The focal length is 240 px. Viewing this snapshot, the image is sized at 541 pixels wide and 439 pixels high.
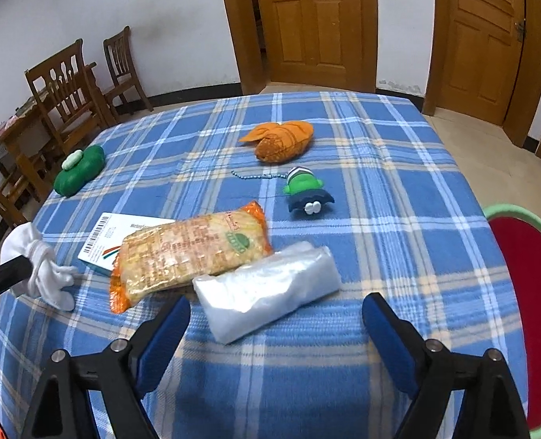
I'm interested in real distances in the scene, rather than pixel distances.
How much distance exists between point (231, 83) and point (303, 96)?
1.68 m

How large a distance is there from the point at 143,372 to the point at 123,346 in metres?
0.01

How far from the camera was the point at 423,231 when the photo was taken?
146 mm

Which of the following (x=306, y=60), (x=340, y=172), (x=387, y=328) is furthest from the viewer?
(x=306, y=60)

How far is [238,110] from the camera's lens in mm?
304

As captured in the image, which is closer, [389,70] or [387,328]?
[387,328]

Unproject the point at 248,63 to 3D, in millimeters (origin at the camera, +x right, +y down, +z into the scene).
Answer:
(-168, -1160, 1526)

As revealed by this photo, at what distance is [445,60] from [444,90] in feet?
0.80

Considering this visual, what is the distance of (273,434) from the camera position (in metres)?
0.08

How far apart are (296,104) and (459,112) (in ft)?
6.37

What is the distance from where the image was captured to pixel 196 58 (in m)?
1.54

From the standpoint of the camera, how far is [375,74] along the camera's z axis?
50.01 inches

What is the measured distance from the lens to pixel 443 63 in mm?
1027

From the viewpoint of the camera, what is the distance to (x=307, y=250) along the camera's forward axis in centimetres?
11.8

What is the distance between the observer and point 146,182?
22.9 centimetres

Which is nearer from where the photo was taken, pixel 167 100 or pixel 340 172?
pixel 340 172

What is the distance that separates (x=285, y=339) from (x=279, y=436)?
55 millimetres

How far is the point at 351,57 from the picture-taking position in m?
1.40

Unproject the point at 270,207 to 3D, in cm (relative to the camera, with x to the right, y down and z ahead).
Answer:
(0.0, -0.9, 18.0)

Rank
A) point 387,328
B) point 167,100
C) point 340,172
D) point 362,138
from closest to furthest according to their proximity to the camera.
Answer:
point 387,328
point 340,172
point 362,138
point 167,100

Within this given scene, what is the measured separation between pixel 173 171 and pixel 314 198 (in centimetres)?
15.3

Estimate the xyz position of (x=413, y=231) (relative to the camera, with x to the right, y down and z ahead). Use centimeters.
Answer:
(9.9, 0.7, 14.7)

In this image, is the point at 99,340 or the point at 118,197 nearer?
the point at 99,340
